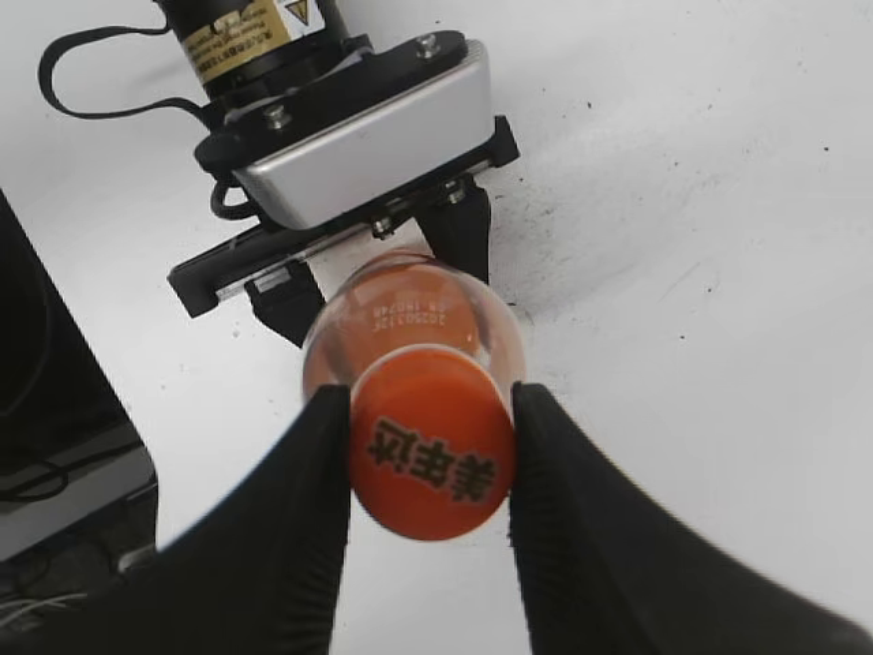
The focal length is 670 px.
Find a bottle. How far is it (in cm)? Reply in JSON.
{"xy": [426, 385], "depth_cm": 10.9}
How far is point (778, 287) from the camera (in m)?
0.351
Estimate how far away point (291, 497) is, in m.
0.083
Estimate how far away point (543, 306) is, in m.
0.347
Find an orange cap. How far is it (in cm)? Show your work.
Position in the image: (431, 453)
Endpoints: (432, 347), (432, 539)
Apparent size = 539 - 347 = 192 px
Real size ≈ 3.2 cm
Distance = focal length * real size / apparent size = 670 * 3.2 / 192 = 11.2 cm
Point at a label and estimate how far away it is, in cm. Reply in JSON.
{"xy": [243, 34], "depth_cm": 21.2}
